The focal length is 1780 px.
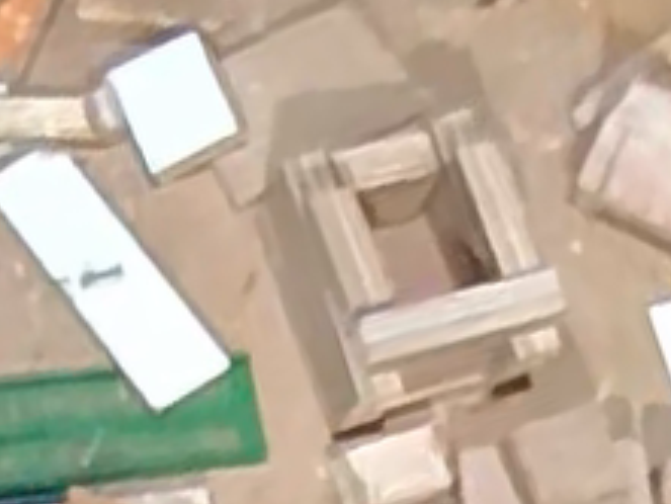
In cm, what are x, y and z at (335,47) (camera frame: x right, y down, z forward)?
(-0.1, -8.7, 77.5)

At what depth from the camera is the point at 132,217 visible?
2.408ft

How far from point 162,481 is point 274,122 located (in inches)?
6.53

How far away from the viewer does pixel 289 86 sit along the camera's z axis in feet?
2.507

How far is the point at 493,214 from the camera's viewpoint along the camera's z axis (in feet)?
2.261

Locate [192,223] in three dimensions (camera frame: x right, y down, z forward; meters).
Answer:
(-0.059, -0.012, 0.735)

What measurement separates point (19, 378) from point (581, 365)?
0.232 m

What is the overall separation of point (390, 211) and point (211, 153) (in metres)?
0.076

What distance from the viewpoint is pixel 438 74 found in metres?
0.782

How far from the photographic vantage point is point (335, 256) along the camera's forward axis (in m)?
0.671

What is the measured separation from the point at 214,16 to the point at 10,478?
219mm

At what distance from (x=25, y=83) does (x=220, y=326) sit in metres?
0.131

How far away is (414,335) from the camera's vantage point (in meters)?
0.658

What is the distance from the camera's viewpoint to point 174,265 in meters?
0.736

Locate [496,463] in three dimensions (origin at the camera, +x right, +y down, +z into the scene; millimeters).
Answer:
(61, 81, 689)

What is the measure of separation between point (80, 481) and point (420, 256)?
0.165 metres

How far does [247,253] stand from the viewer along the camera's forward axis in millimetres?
738

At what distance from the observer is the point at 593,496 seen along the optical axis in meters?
0.676
